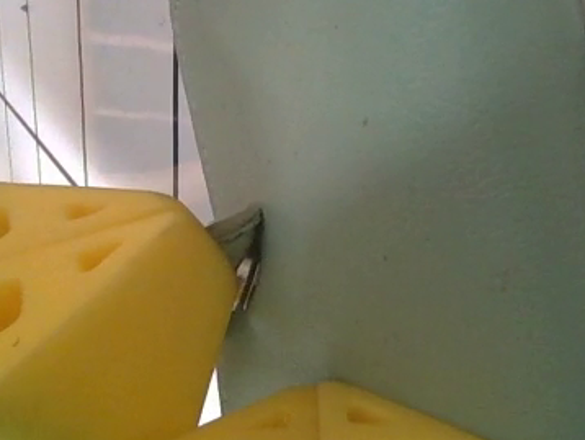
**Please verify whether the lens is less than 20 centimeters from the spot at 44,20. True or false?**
false

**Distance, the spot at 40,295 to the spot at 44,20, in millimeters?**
265 millimeters

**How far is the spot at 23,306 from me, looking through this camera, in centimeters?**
7 centimeters

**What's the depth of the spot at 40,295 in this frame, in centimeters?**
7 centimeters

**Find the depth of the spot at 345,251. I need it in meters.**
0.08 meters

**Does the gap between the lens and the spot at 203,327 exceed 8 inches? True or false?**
false

